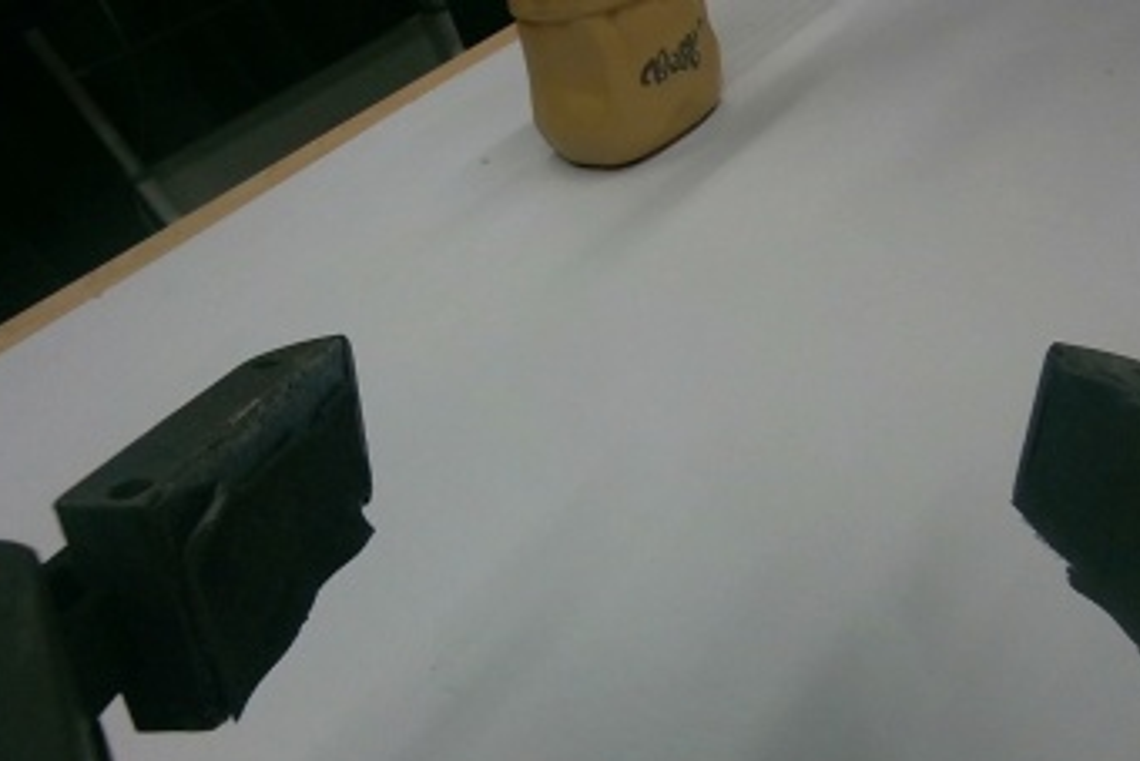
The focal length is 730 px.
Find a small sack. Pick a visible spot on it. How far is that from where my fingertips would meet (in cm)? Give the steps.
Where the fingertips would meet: pixel (705, 415), depth ≈ 11.2 cm
Small sack: pixel (615, 82), depth ≈ 27.8 cm
Forward = object depth − fingertip depth = 27.8 − 11.2 = 16.6 cm
Right of the fingertips ≈ -2.0 cm
Down from the fingertips ≈ -12.5 cm
Distance = √(forward² + right² + down²) = √(16.6² + (-2.0)² + (-12.5)²) = 20.9 cm
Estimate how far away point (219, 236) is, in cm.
36.5
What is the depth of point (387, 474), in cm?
20.7
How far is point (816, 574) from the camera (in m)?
0.152
